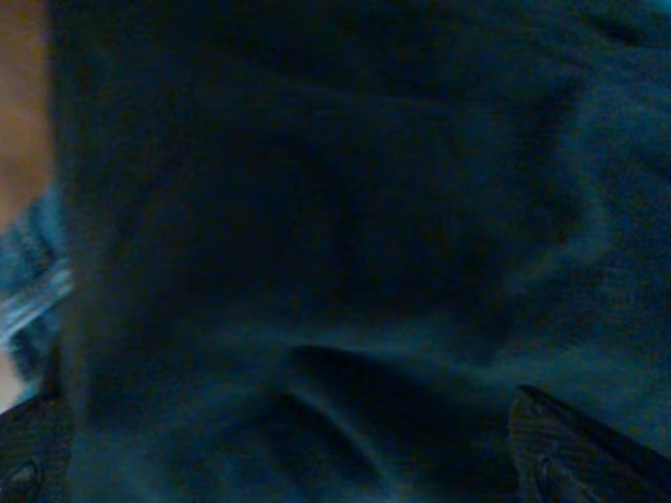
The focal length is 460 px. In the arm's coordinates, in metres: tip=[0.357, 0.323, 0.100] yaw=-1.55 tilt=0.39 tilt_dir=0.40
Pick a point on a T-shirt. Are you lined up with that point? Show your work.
T-shirt: pixel (397, 189)
Spot straight below the gripper: (321, 319)
Gap right in the picture ≈ 0.029 m
Gap up in the picture ≈ 0.051 m
Picture right, in the arm's axes = (cos(yaw), sin(yaw)) = (cos(-1.55), sin(-1.55)) = (0.021, -1.000)
Picture up, in the arm's axes = (-sin(yaw), cos(yaw)) = (1.000, 0.021)
Move = gap right × picture right + gap up × picture up = 0.029 × (0.021, -1.000) + 0.051 × (1.000, 0.021) = (0.052, -0.028) m
Goal = tip + move = (0.357, 0.323) + (0.052, -0.028) = (0.409, 0.295) m
Length of the move = √(0.052² + (-0.028)²) = 0.059 m
Lined up (within 0.02 m)? 0.059 ≥ 0.02, so no
